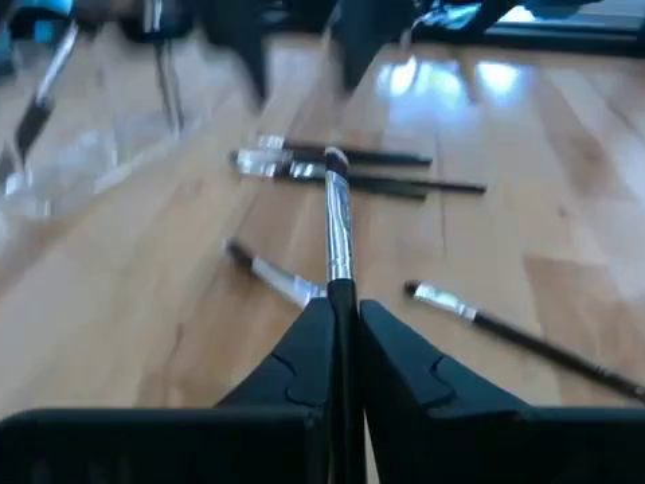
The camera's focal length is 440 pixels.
**Question:** From this vantage point, how far off is the spot at pixel (427, 230)? Answer in a sentence.
**Answer:** The spot at pixel (427, 230) is at a depth of 266 millimeters.

**Question:** How much is the distance from the spot at pixel (270, 272) to the ferrule seen at (339, 269)? Answer in a sentence.
**Answer:** A string stretched from the spot at pixel (270, 272) to the ferrule seen at (339, 269) would measure 127 millimeters.

**Question:** How big is the depth gap between the spot at pixel (75, 356) and the ferrule seen at (339, 269)? Answer in a sentence.
**Answer:** The distance from the camera to the spot at pixel (75, 356) minus the distance to the ferrule seen at (339, 269) comes out to 78 millimeters.

**Question:** Please report the distance between the lens and the spot at pixel (3, 164). Answer in a sentence.
**Answer:** The distance from the camera to the spot at pixel (3, 164) comes out to 287 millimeters.

**Question:** how far away is the spot at pixel (270, 272) from the camera in this shot
Answer in a sentence.
**Answer:** In camera coordinates, the spot at pixel (270, 272) has a depth of 228 millimeters.

**Question:** Distance from the spot at pixel (427, 230) to the spot at pixel (367, 35)? Answer in a sentence.
**Answer:** In the real scene, the spot at pixel (367, 35) and the spot at pixel (427, 230) are separated by 121 millimeters, point to point.

**Question:** i need the depth for the spot at pixel (367, 35)
Answer in a sentence.
**Answer:** The camera sees the spot at pixel (367, 35) at a depth of 190 millimeters.

**Question:** Depth reading at the spot at pixel (3, 405)? Answer in a sentence.
**Answer:** The spot at pixel (3, 405) has a depth from the camera of 165 millimeters.

